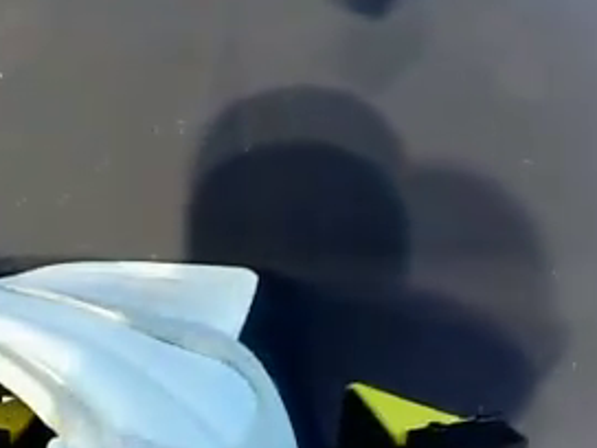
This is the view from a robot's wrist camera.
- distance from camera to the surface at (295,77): 15.0 cm
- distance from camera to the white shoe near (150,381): 7.1 cm
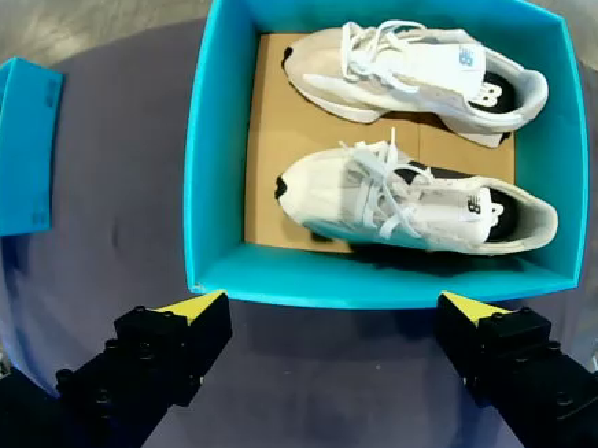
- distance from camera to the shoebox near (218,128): 25.0 cm
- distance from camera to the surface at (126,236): 38.3 cm
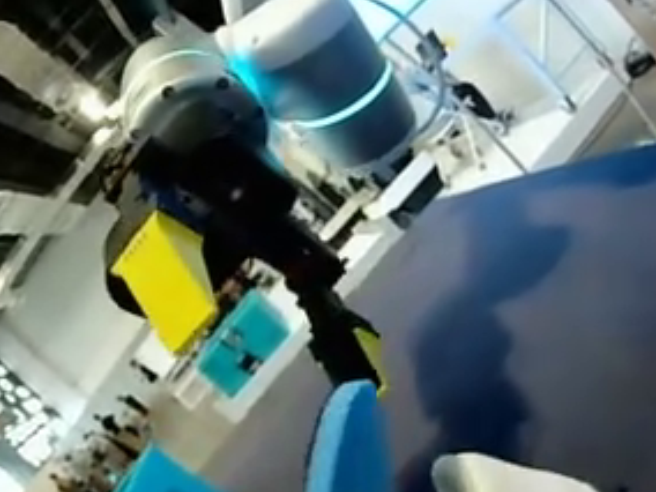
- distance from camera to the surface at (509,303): 41.8 cm
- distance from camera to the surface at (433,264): 68.9 cm
